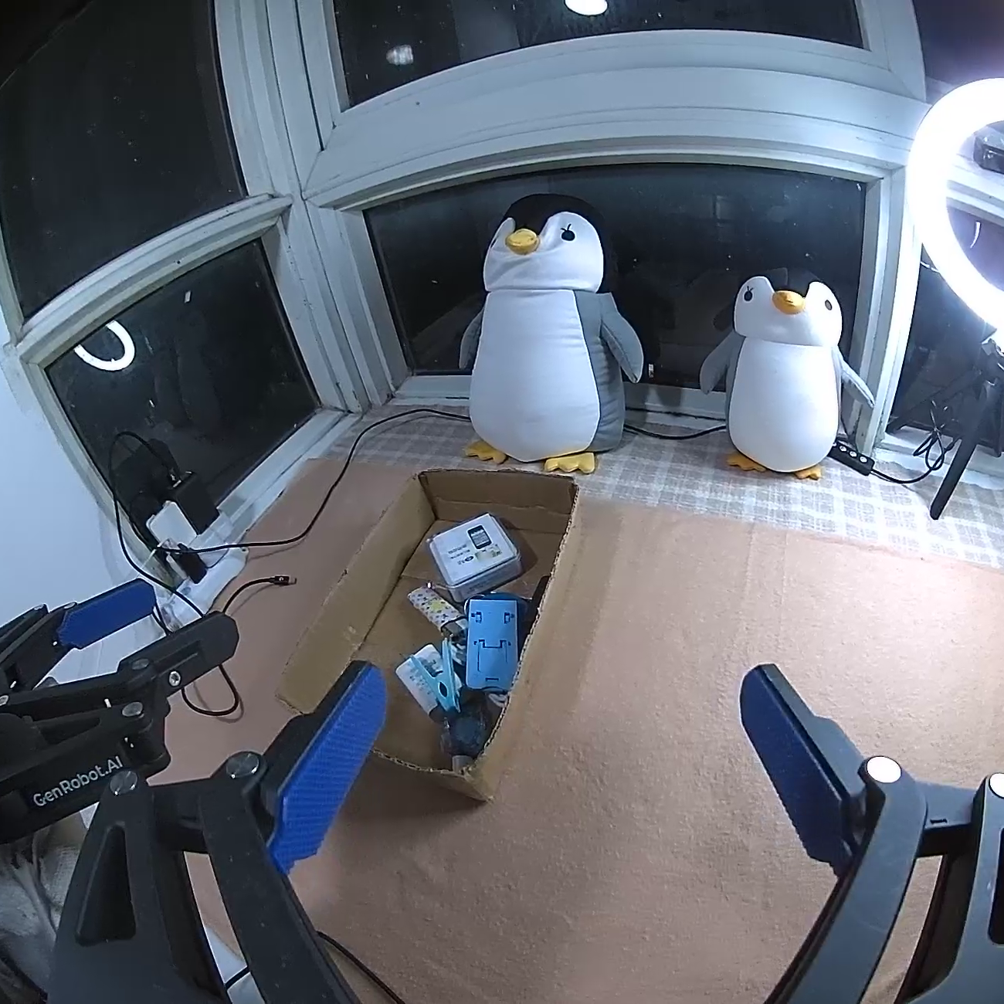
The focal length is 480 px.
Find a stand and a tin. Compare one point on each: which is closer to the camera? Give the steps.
Stand: at (490, 641), depth: about 34.3 cm
Tin: at (476, 550), depth: about 40.9 cm
Comparison: 34.3 < 40.9
Closer to the camera: stand
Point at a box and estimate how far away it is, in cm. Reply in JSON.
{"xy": [351, 609], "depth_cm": 37.2}
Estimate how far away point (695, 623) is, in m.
0.37
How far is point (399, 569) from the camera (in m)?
0.43
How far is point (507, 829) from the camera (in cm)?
27.0
